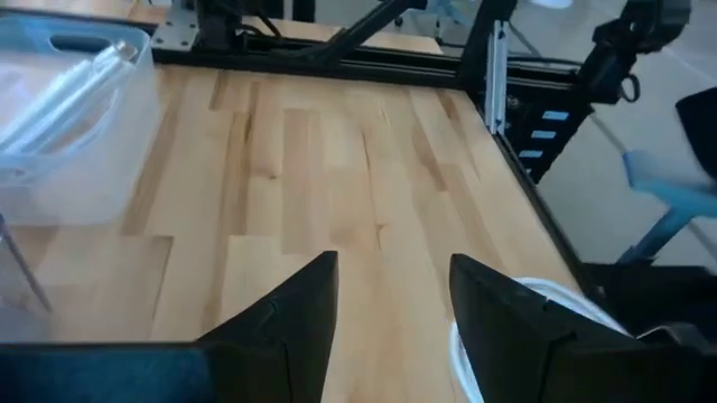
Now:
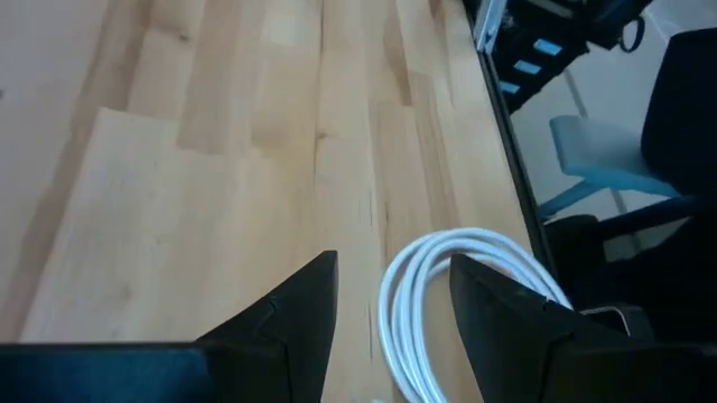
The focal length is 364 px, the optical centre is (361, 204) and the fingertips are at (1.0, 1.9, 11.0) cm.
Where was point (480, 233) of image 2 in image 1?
[526, 281]
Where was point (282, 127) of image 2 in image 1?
[351, 226]
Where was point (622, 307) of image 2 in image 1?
[672, 325]
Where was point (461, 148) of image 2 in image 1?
[495, 215]
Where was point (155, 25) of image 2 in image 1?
[253, 173]
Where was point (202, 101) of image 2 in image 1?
[292, 218]
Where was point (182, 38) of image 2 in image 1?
[271, 178]
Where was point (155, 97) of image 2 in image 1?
[262, 222]
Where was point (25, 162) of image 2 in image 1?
[192, 281]
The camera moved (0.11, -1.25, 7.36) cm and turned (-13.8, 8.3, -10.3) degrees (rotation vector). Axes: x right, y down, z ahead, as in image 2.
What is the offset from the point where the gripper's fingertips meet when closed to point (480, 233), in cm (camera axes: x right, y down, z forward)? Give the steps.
Match in image 1: (526, 281)
Lens distortion: small
With the camera's turn undone = (526, 281) rotated by (13.8, -8.3, 10.3) degrees = (455, 212)
Disparity in x = 455 - 480 = -25 px
Pixels from centre = 455 - 361 = 94 px
Depth = (focal length * move right - pixels from centre * move ahead) / disparity = (364 * 0.11 - 94 * 7.36) / (-25) = (40.04 - 691.84) / (-25) = -651.8 / (-25) = 26.1 cm
Right of the camera = (x - centre x) * depth / focal length = (480 - 361) * 26.1 / 364 = 8.5 cm
Down from the camera = (y - centre y) * depth / focal length = (233 - 204) * 26.1 / 364 = 2.1 cm
From the fingertips = (right, down, depth) - fingertips = (8.5, 2.1, 26.1) - (1.0, 1.9, 11.0) = (7.5, 0.2, 15.1) cm
Between the fingers? no
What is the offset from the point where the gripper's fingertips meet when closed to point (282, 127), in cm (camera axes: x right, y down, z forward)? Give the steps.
Match in image 1: (351, 226)
Lens distortion: small
With the camera's turn undone = (351, 226) rotated by (13.8, -8.3, 10.3) degrees = (301, 130)
Disparity in x = 301 - 282 = 19 px
Pixels from centre = 301 - 361 = -60 px
Depth = (focal length * move right - pixels from centre * move ahead) / disparity = (364 * 0.11 - (-60) * 7.36) / 19 = (40.04 - (-441.6)) / 19 = 481.64 / 19 = 25.3 cm
Right of the camera = (x - centre x) * depth / focal length = (282 - 361) * 25.3 / 364 = -5.5 cm
Down from the camera = (y - centre y) * depth / focal length = (127 - 204) * 25.3 / 364 = -5.4 cm
From the fingertips = (right, down, depth) - fingertips = (-5.5, -5.4, 25.3) - (1.0, 1.9, 11.0) = (-6.5, -7.3, 14.3) cm
Between the fingers? no
